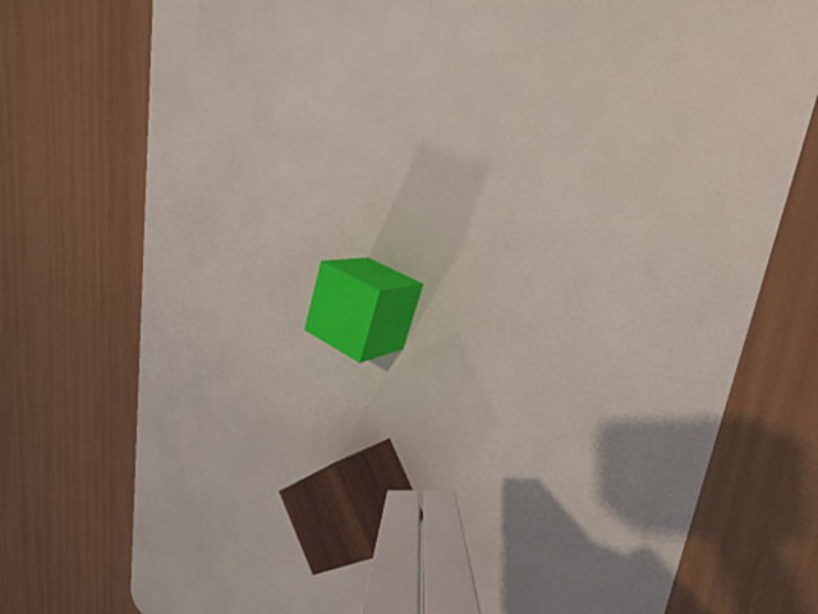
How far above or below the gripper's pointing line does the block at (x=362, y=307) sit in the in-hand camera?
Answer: 0.029 m up.
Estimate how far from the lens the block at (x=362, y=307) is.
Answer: About 0.215 m.
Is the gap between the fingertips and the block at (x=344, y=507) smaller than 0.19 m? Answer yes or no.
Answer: Yes.
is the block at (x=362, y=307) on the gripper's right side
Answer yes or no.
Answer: No.
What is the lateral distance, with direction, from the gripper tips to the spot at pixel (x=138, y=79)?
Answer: 0.163 m left.
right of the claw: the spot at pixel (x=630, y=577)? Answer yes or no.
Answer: Yes.
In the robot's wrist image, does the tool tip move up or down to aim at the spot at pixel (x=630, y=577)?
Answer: Down.
